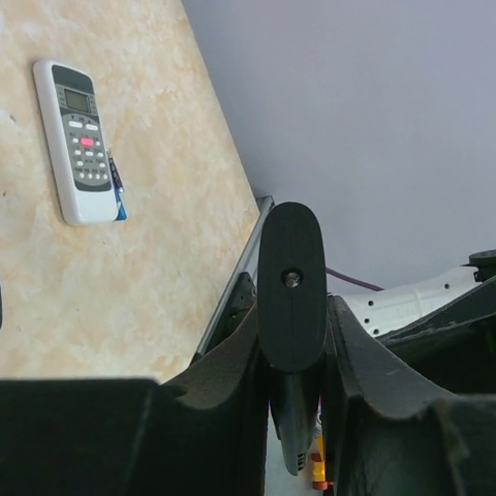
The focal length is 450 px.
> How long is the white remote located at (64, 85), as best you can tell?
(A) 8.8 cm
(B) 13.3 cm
(B) 13.3 cm
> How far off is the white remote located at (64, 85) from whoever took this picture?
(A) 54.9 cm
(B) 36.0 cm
(B) 36.0 cm
